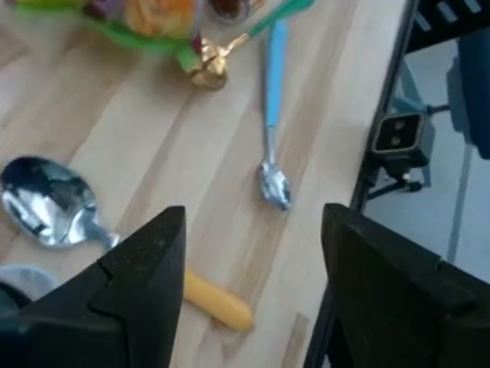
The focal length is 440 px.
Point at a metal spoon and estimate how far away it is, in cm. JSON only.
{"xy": [274, 182], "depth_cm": 32.8}
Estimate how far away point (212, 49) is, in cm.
30.4
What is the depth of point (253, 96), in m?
0.351
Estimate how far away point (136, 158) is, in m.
0.280
